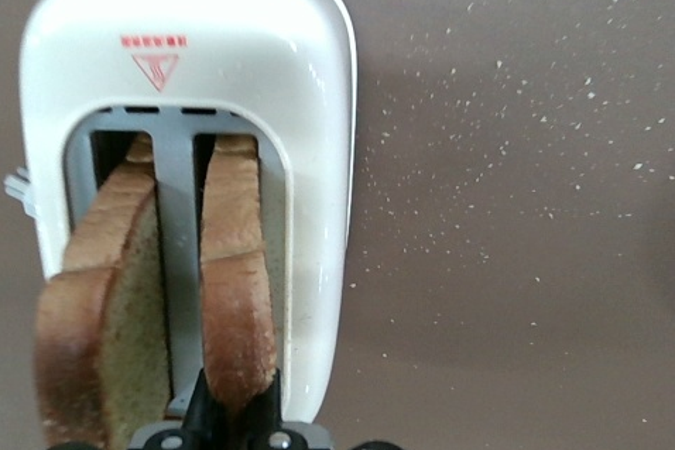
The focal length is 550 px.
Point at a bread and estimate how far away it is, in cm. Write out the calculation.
Location: (237, 326)
Opposite edges: (201, 277), (267, 274)
Apparent span = √((267 − 201)² + (277 − 274)²) = 66 px
Actual span ≈ 1.8 cm
Distance = focal length × actual span / apparent span = 550 × 1.8 / 66 = 15.0 cm
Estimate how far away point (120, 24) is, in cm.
19.1
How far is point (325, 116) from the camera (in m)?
0.199
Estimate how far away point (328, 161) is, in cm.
20.5
